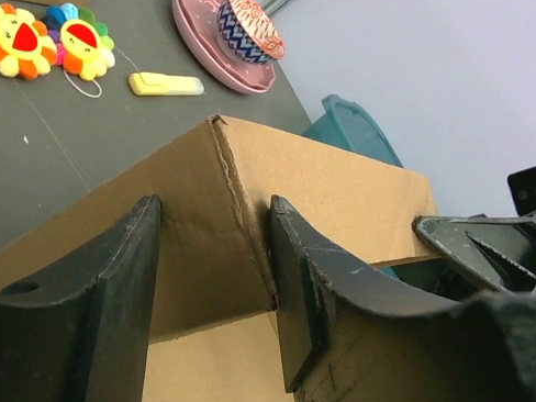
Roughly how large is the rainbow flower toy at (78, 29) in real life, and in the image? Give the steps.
Real size ~ 7.3 cm
Opposite edges: (70, 3), (93, 79)
Size in pixels = sqrt((93 - 70)**2 + (79 - 3)**2) = 79 px
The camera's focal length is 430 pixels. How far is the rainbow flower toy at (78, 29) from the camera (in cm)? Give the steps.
Depth = focal length * real size / size in pixels = 430 * 7.3 / 79 = 39.7 cm
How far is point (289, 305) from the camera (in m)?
0.115
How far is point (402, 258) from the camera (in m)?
0.249
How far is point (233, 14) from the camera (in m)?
0.547
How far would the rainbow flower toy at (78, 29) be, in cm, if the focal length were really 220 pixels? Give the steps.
Depth = focal length * real size / size in pixels = 220 * 7.3 / 79 = 20.3 cm
